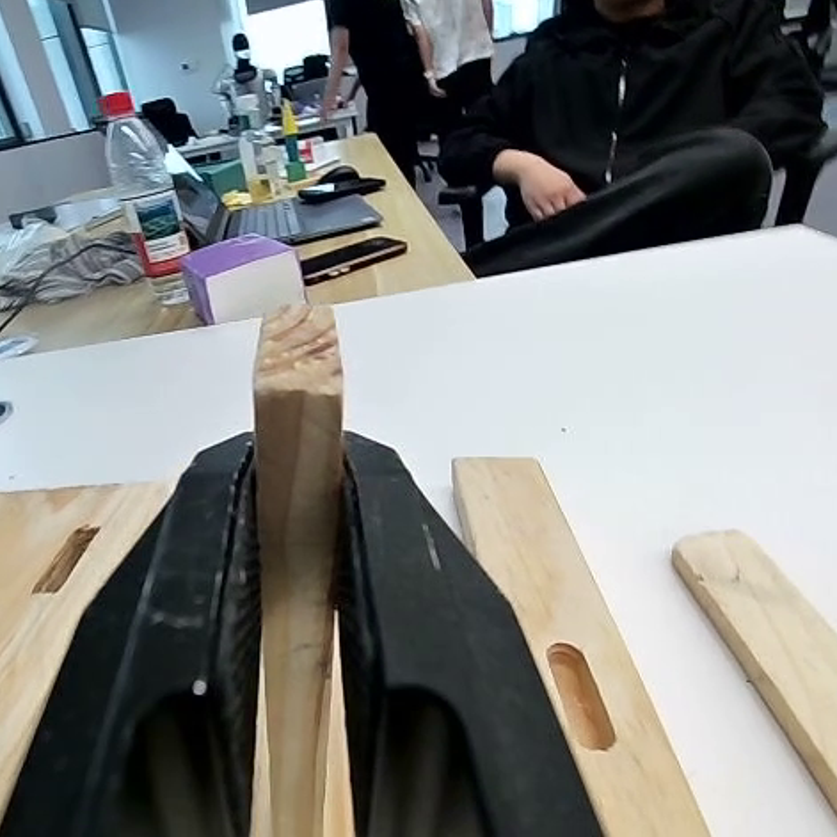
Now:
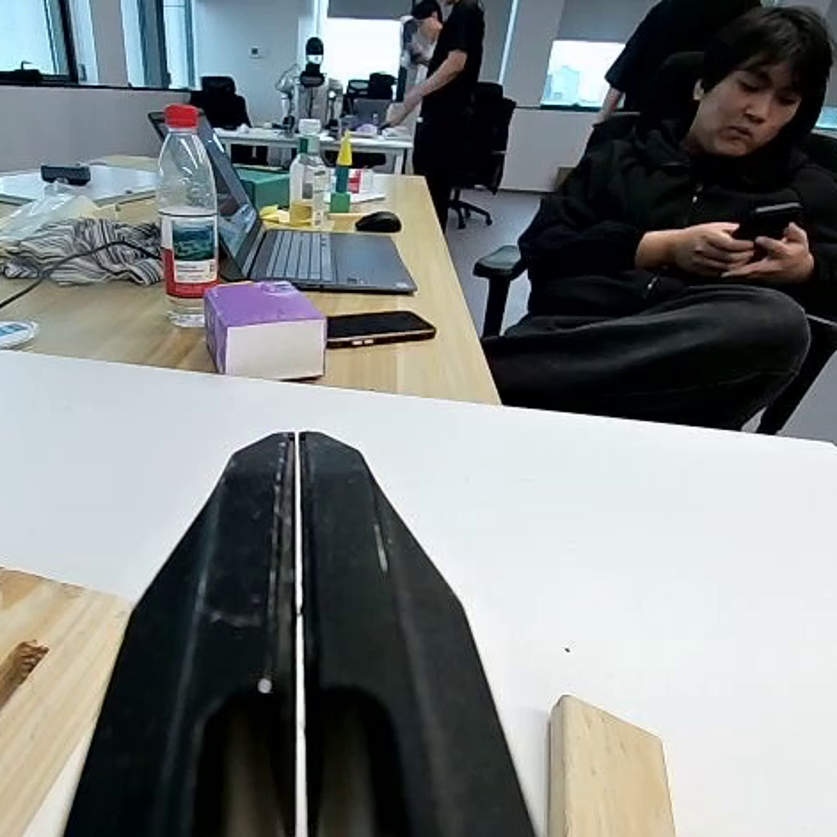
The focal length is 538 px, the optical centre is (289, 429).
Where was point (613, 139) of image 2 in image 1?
[537, 41]
